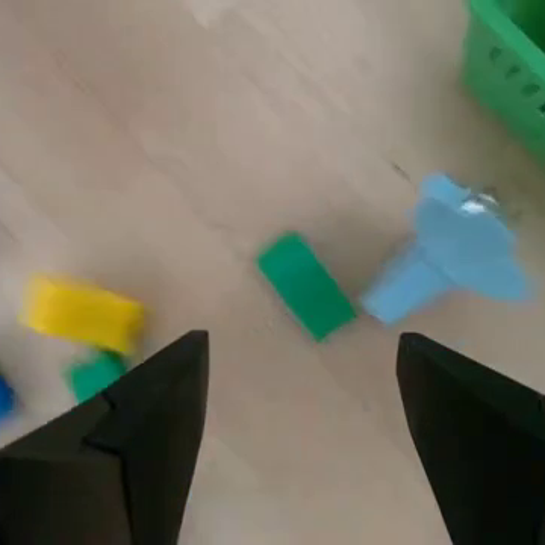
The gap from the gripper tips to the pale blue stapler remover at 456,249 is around 6 cm.
